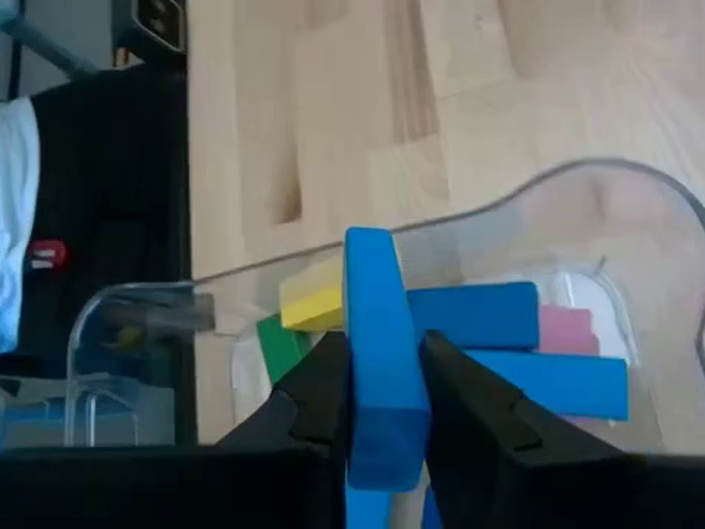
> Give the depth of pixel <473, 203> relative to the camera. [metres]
I'd estimate 0.265 metres.
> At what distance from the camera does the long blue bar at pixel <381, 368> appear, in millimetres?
Looks like 90 millimetres.
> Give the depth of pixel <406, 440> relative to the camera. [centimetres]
Somewhere near 8.3 centimetres.
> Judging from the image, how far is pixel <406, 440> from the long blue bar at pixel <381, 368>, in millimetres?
14 millimetres or so.
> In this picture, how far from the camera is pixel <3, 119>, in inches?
Roughly 26.3 inches.
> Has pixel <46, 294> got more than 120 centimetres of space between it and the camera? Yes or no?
no
